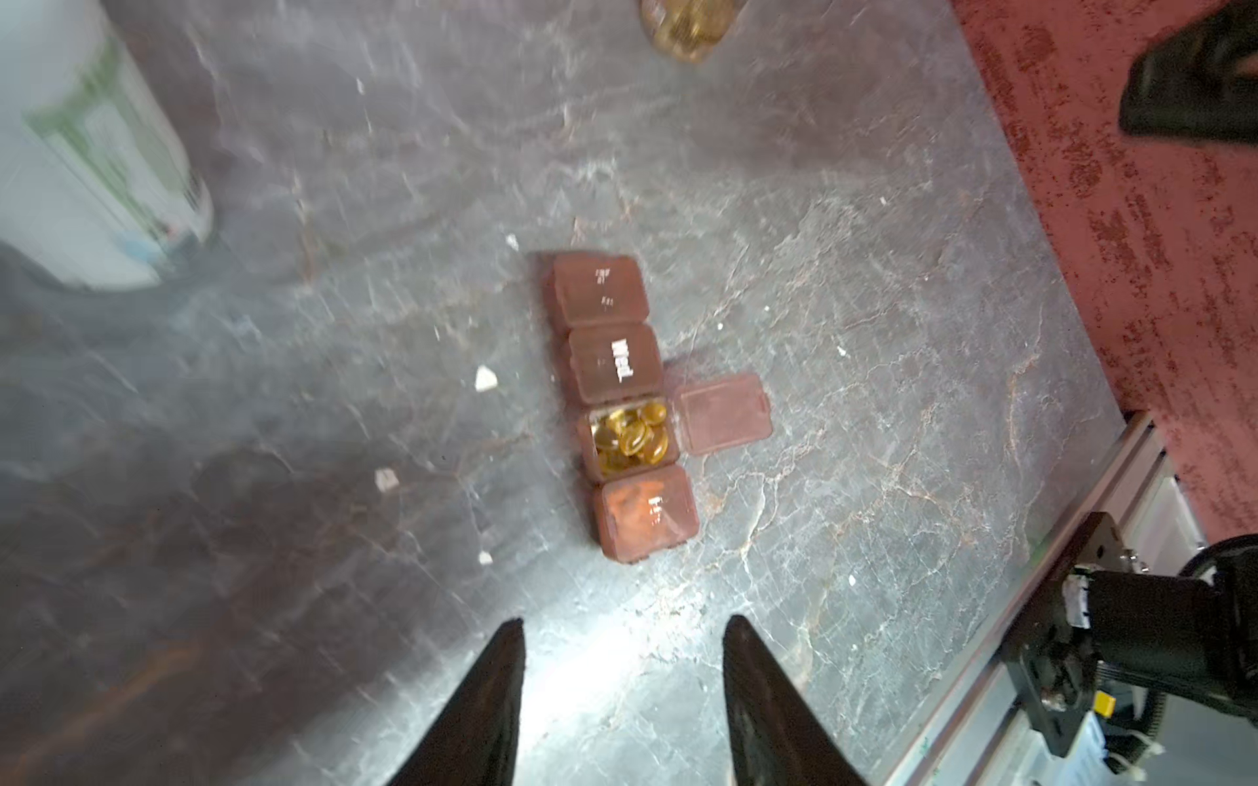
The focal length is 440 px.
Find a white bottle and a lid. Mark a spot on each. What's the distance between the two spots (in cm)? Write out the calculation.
White bottle: pixel (107, 208), depth ≈ 10.6 cm
Lid: pixel (723, 407), depth ≈ 18.8 cm
Offset in the image plane ≈ 17.3 cm
Depth offset = 18.8 − 10.6 = 8.2 cm
Straight-line distance = √(offset in the image plane² + depth offset²) = √(17.3² + 8.2²) = 19.1 cm
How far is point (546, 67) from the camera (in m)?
0.222
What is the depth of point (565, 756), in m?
0.161
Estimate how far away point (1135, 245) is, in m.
0.461
